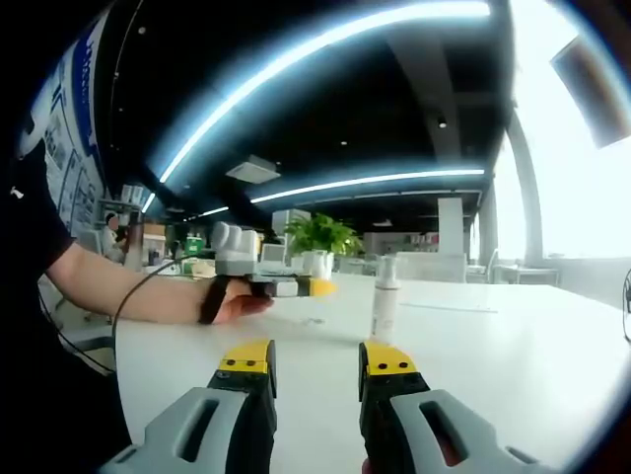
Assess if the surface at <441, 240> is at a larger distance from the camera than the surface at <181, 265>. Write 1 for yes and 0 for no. 1
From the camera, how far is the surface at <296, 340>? 27.0 cm
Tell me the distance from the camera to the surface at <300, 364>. 19.9 cm
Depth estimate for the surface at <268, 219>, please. 543.8 cm
